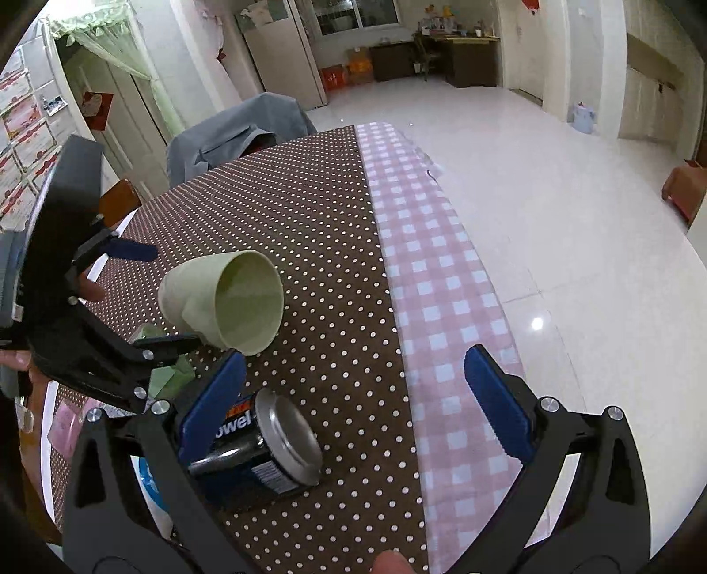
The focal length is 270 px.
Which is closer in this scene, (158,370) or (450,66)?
(158,370)

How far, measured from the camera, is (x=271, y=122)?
2.178ft

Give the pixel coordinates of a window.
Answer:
(358,16)

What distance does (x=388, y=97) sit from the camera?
2.770m

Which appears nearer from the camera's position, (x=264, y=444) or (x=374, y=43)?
(x=264, y=444)

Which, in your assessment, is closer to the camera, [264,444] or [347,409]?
[264,444]

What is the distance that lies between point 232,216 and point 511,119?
2.614 m

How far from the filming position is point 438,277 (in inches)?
8.66

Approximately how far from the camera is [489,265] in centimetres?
106.5

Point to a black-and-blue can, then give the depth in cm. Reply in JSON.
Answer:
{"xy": [261, 446], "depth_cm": 10.7}

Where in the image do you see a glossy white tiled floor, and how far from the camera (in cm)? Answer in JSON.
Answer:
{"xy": [552, 186], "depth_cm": 127.7}

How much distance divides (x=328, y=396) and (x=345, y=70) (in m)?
4.632

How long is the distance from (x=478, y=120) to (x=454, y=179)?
3.507 ft

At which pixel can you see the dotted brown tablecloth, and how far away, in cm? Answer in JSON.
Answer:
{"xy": [309, 212], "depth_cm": 31.8}

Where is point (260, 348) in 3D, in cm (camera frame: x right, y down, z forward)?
(-7.2, 5.7, 19.8)

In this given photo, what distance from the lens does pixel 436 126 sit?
1.989 m

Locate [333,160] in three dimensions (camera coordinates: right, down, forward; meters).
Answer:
(-0.031, -0.172, 0.389)

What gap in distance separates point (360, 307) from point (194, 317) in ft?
0.423

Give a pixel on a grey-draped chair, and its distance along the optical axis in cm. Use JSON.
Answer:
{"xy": [233, 128], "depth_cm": 67.5}

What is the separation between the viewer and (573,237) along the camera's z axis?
40.55 inches

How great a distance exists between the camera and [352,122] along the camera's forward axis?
7.960 feet

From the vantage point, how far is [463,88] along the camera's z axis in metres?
2.655
